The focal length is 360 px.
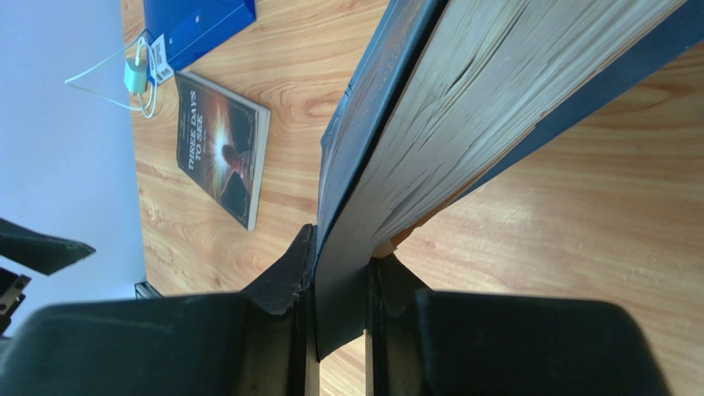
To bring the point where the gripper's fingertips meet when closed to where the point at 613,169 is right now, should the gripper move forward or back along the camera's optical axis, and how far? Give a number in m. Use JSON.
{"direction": "forward", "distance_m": 0.028}

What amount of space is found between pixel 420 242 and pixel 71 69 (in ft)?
2.536

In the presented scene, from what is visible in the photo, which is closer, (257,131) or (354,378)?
(354,378)

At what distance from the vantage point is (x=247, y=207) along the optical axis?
41.3 cm

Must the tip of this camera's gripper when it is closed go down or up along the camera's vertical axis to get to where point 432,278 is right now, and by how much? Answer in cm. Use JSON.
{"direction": "down", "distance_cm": 4.3}

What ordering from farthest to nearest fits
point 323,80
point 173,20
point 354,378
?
point 173,20
point 354,378
point 323,80

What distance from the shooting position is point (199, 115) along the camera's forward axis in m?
0.466

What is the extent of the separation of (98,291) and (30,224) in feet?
0.650

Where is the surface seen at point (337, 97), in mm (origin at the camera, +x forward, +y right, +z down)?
(305, -8, -86)

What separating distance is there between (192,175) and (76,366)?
52.3 cm

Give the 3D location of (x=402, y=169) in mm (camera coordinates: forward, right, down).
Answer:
(89, 14, -7)

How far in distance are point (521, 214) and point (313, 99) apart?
20.4 cm

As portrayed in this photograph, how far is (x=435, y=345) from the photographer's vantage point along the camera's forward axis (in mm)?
33

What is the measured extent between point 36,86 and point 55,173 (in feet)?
0.535

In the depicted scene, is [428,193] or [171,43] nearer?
[428,193]

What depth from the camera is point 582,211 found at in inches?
7.45

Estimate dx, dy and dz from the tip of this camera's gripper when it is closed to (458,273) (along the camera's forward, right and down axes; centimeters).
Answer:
(9.7, 7.8, 3.6)

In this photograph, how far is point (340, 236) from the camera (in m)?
0.096

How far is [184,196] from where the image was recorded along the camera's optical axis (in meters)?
0.568

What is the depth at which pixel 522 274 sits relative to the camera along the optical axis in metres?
0.216

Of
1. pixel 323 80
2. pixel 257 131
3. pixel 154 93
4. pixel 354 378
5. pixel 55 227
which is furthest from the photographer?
pixel 55 227

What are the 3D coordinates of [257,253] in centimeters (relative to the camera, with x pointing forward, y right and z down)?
(43.0, -10.9, 6.9)

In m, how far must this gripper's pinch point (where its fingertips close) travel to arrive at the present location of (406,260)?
0.140

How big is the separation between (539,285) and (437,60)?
0.182m

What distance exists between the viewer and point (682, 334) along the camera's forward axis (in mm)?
168

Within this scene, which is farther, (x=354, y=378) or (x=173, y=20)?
(x=173, y=20)

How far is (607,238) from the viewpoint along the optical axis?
0.183m
